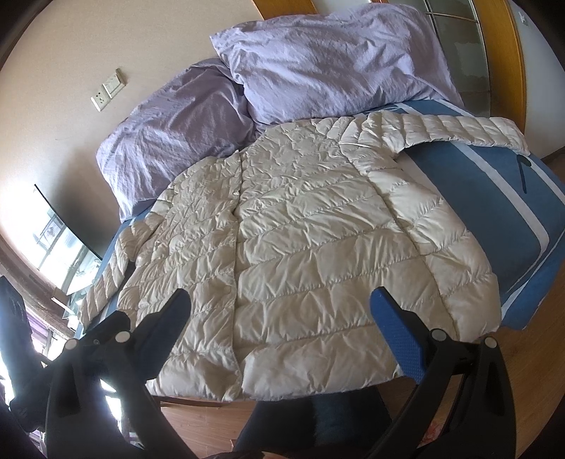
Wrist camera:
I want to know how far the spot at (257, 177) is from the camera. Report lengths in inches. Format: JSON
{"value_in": 15.3}

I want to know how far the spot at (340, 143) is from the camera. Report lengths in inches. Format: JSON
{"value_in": 14.6}

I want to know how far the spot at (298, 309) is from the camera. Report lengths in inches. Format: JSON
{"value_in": 7.1}

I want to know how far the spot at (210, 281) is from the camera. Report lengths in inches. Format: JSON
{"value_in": 9.4}

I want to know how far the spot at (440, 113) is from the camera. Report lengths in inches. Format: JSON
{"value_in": 13.9}

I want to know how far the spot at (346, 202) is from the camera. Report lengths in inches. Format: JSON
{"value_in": 9.6}

